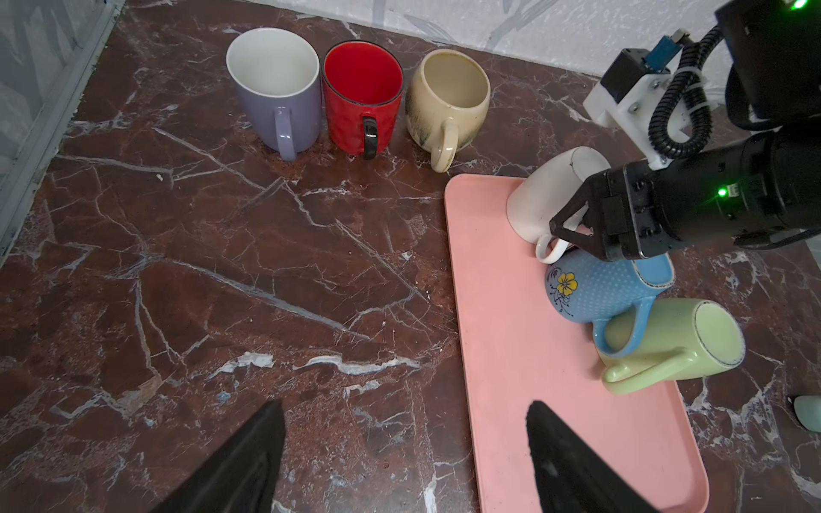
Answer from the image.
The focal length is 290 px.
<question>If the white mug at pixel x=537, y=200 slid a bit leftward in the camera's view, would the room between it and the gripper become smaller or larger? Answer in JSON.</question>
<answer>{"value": "smaller"}</answer>
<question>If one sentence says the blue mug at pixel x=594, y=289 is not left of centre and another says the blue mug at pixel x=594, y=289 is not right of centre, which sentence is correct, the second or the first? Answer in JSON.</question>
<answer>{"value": "the first"}</answer>
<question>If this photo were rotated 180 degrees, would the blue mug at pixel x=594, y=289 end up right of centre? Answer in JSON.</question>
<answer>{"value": "no"}</answer>
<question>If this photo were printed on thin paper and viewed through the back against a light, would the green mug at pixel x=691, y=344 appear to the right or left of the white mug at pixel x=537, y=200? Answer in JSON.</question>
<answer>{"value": "left"}</answer>
